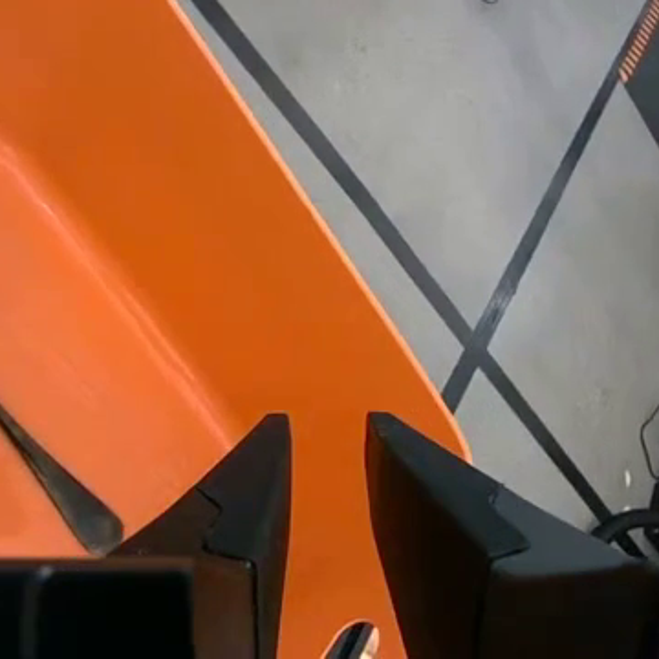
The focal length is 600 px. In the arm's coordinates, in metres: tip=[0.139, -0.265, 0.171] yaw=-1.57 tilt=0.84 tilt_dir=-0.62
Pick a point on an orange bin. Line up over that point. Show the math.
Orange bin: at (35, 130)
Spot straight below the gripper: (72, 475)
Error right in the image ≈ -0.038 m
Error up in the image ≈ 0.137 m
Image right, in the arm's axes = (cos(yaw), sin(yaw)) = (cos(-1.57), sin(-1.57)) = (0.001, -1.000)
Image up, in the arm's axes = (-sin(yaw), cos(yaw)) = (1.000, 0.001)
Move = error right · image right + error up · image up = -0.038 · (0.001, -1.000) + 0.137 · (1.000, 0.001) = (0.137, 0.038) m
Goal = tip + move = (0.139, -0.265) + (0.137, 0.038) = (0.276, -0.227) m
Distance to move = √(0.137² + 0.038²) = 0.142 m
Already lined up (within 0.02 m)? 0.142 ≥ 0.02, so no
